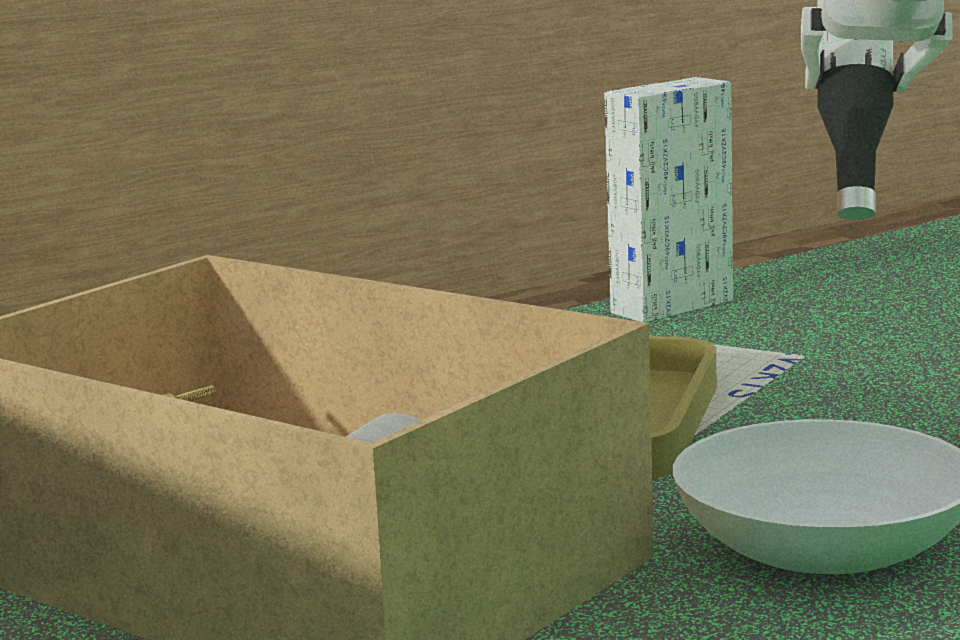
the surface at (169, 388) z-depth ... 1012 mm
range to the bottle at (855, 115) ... 1414 mm
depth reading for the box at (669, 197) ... 1272 mm
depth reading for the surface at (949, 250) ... 1444 mm
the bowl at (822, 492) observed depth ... 927 mm
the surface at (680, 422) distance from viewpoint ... 998 mm
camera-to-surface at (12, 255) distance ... 3782 mm
